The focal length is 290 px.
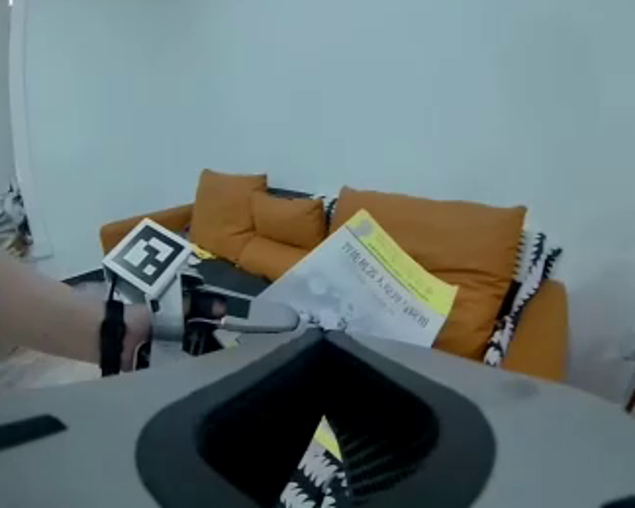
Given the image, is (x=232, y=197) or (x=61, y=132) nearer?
(x=232, y=197)

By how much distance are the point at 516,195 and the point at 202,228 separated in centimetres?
126.2

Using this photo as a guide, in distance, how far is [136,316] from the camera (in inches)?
10.02

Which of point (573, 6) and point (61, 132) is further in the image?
point (61, 132)

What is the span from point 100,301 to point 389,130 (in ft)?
2.76

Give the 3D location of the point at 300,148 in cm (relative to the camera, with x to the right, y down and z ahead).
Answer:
(-6.7, -40.9, 110.1)

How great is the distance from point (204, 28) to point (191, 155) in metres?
0.78

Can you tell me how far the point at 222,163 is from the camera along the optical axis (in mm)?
1504

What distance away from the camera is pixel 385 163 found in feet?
2.93

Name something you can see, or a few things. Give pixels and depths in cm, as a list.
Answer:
- book [371, 273]: 38.4 cm

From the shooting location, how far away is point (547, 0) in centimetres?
41.8

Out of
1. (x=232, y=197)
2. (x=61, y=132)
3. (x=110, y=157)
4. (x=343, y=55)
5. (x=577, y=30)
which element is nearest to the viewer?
(x=577, y=30)

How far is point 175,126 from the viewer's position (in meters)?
1.78

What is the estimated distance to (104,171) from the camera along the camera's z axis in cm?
172.3

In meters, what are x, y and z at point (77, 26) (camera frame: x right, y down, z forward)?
(-1.602, -1.361, 1.256)

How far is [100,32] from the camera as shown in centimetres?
136.9

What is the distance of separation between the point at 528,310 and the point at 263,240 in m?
0.90

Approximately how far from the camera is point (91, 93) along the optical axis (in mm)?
1488
